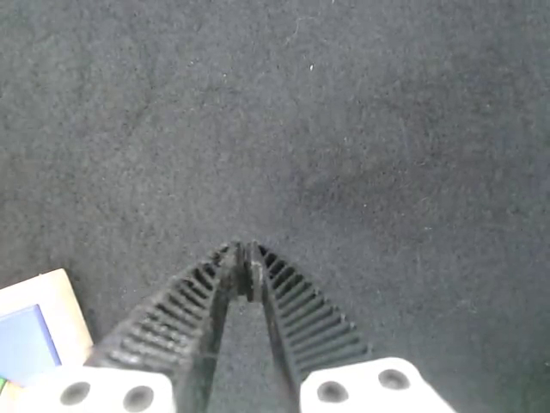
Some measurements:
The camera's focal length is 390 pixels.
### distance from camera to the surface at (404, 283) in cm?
15

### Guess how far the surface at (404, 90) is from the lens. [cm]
15

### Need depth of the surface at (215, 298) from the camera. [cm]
10

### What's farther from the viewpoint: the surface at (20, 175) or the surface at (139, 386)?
surface at (20, 175)

